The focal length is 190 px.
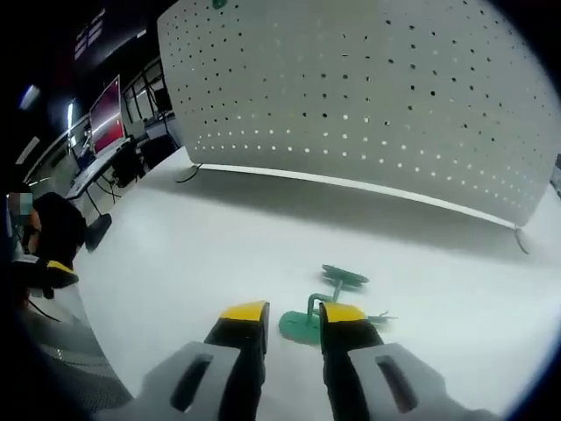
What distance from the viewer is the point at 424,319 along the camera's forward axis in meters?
0.115

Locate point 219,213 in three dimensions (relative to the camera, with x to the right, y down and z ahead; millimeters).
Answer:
(-100, -2, 245)

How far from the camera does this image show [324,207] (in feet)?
0.765

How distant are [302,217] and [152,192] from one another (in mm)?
337

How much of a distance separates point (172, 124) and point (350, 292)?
8.181 feet

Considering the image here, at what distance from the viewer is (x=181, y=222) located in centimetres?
24.0

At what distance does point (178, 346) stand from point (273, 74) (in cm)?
31.7

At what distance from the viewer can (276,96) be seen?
0.667ft

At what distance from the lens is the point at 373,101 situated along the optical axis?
0.165 m

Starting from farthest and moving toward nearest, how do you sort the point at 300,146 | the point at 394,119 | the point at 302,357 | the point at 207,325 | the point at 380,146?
the point at 300,146 → the point at 380,146 → the point at 394,119 → the point at 207,325 → the point at 302,357

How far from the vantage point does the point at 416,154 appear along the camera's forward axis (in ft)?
0.604

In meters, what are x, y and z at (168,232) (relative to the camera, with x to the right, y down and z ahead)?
(-0.180, 0.026, 0.227)

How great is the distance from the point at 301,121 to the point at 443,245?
23.8 centimetres

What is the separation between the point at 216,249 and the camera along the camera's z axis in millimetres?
200

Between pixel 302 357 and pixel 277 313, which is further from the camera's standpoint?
pixel 277 313

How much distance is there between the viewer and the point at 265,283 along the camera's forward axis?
16.5 centimetres

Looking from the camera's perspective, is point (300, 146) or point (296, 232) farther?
point (300, 146)
